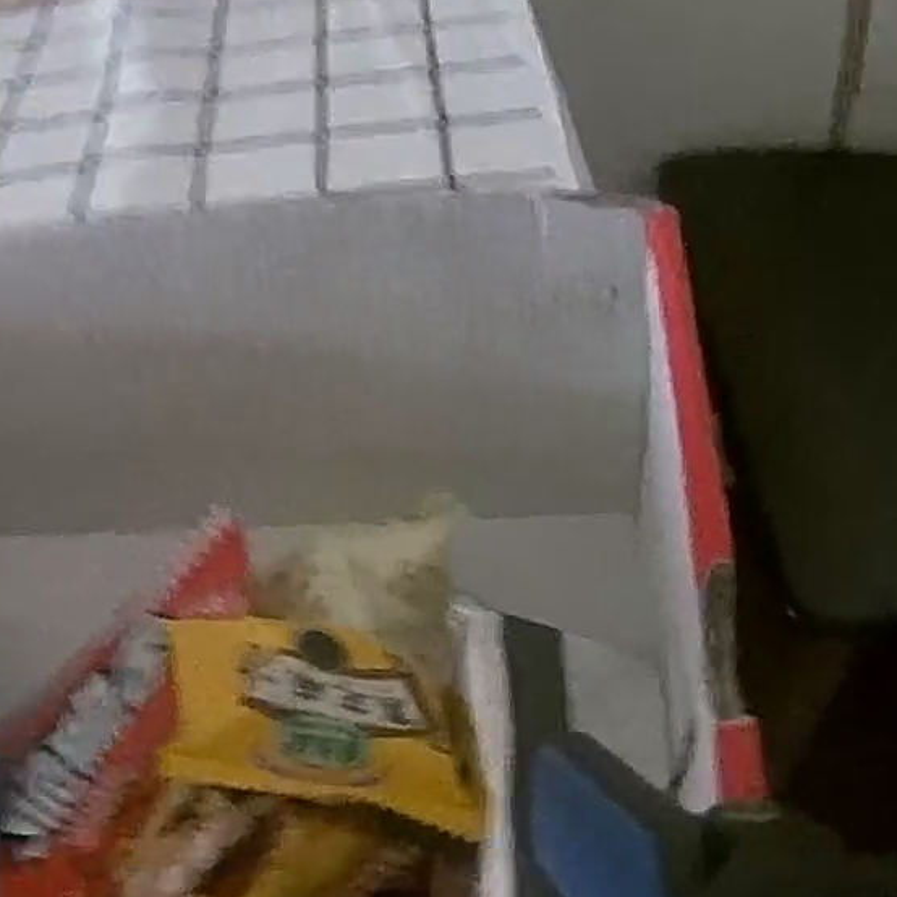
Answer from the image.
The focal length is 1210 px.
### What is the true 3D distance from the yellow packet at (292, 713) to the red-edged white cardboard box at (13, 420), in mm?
around 137 millimeters

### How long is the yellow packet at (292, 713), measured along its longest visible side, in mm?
around 51 millimeters

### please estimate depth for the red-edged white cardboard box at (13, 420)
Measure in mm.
around 311 millimeters

